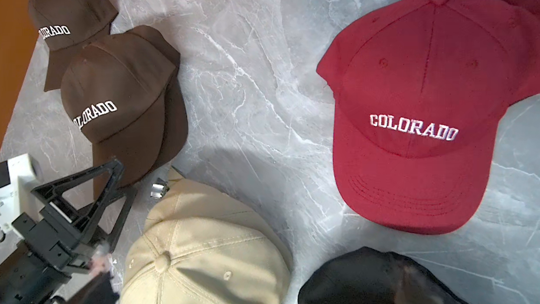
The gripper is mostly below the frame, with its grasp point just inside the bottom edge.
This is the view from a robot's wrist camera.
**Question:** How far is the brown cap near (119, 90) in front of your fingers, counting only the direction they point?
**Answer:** 33.2cm

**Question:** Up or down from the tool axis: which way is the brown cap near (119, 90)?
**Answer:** Down

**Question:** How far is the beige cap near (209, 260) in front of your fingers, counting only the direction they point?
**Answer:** 13.5cm

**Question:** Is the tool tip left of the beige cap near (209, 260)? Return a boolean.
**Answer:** False

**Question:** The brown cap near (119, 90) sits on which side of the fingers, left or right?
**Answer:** Left

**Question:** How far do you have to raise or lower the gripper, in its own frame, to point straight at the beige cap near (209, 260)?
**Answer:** 14.9cm down

